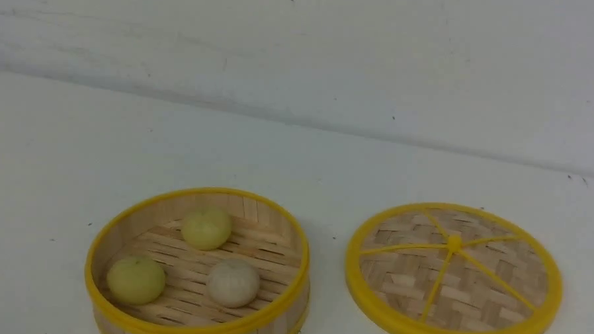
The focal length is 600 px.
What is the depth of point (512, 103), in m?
0.79
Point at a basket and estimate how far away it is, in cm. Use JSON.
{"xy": [454, 278], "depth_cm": 60.6}
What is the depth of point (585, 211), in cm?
73.6
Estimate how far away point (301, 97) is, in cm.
92.2
